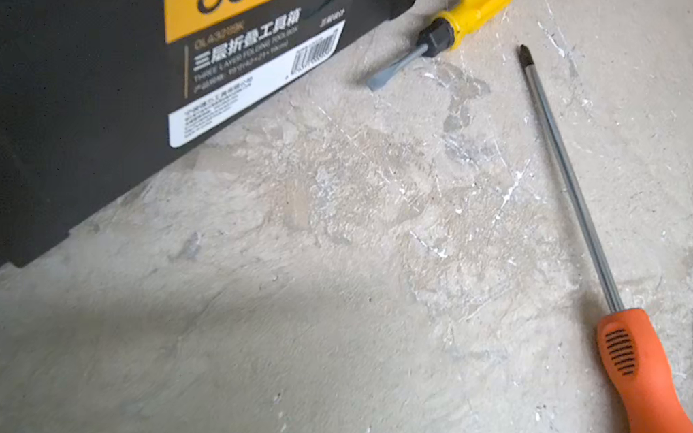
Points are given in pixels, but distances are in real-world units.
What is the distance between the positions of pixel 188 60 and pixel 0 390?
10.6 centimetres

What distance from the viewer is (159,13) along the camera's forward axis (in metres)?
0.118

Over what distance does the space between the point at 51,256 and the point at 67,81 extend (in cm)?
7.4

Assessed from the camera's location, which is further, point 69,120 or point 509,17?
point 509,17

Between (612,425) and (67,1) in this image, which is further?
(612,425)

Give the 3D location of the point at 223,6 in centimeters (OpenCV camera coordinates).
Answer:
(-3.3, -5.4, 13.3)

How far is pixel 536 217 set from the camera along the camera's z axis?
0.704 feet

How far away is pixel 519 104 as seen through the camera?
0.241 meters

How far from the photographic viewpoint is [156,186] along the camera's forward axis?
7.10 inches

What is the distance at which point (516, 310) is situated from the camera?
0.631 ft

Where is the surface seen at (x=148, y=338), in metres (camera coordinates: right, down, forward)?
(-0.064, 0.038, 0.159)

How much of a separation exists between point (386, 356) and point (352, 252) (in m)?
0.041

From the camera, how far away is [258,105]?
0.640ft

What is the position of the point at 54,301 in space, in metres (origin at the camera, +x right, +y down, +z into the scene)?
(-0.092, 0.026, 0.158)

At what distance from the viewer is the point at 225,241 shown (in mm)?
178

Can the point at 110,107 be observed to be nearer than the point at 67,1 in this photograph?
No

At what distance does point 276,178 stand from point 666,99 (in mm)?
256

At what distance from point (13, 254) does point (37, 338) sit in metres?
0.026

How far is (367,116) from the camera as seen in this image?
216 mm

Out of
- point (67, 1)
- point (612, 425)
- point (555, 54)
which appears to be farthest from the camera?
point (555, 54)

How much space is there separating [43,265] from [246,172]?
7.3 cm

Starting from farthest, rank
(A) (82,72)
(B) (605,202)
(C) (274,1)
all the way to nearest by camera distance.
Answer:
(B) (605,202), (C) (274,1), (A) (82,72)

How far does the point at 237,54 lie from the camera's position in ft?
0.507
